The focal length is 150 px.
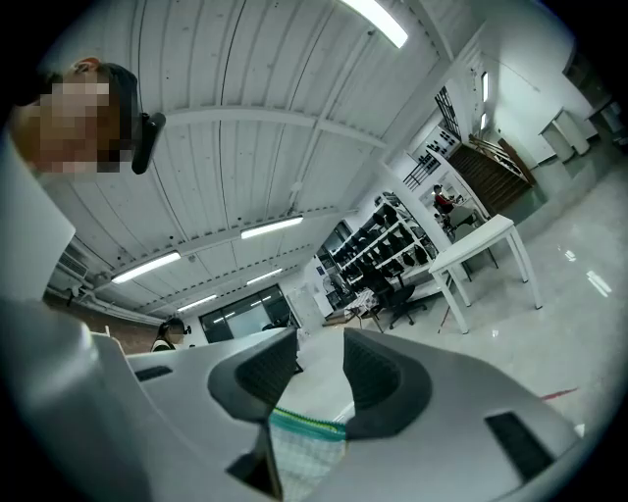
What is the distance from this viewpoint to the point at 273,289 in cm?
470.8

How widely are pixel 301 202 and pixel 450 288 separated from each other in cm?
313.8

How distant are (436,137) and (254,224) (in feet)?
23.69

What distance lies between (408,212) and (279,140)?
2380mm

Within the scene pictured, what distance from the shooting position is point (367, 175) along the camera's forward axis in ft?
9.12

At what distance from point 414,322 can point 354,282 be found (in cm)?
165.2

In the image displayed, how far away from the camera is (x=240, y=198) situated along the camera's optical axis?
2.02 m

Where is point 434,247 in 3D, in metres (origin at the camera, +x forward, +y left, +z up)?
(2.204, -2.057, 0.141)

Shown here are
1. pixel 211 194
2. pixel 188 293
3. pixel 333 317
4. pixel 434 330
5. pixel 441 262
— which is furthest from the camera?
pixel 333 317

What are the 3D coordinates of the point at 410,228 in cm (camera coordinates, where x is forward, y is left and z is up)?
(206.5, -145.8, 41.5)

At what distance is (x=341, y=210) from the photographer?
352.8 cm

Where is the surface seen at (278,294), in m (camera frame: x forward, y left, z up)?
(4.705, 1.262, -1.285)

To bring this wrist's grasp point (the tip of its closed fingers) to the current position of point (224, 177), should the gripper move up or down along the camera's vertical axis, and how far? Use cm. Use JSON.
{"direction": "up", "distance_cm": 103.9}

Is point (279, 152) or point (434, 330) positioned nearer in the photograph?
point (434, 330)

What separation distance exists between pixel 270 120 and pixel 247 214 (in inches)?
62.96

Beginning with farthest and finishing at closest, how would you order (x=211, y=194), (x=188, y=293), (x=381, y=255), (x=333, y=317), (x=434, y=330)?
(x=333, y=317) → (x=188, y=293) → (x=381, y=255) → (x=211, y=194) → (x=434, y=330)

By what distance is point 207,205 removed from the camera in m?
1.76

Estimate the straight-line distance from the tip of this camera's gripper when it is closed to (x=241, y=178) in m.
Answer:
2.20

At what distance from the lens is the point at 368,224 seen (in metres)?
2.70

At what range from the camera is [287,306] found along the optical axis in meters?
4.69

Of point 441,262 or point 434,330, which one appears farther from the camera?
point 434,330

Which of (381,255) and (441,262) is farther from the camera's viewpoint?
(381,255)

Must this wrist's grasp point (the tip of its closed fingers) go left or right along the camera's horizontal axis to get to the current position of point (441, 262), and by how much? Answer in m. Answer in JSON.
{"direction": "right", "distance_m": 1.142}

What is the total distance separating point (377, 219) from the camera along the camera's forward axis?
2400 mm

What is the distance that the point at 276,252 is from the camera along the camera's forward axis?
433.7cm

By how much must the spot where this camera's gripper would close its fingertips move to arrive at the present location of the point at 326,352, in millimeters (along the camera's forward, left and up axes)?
(2647, -205, -1954)

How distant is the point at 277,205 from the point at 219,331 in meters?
4.08
